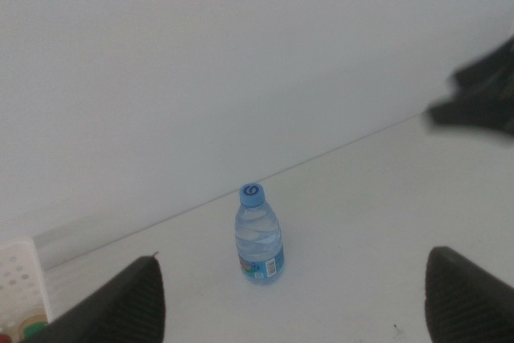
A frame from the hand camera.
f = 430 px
Measured along the approach axis, the fingertips are short of the bottle near (259,233) by 39 centimeters.
The left-right offset of the bottle near (259,233) with respect to the end effector is 3 centimeters left.
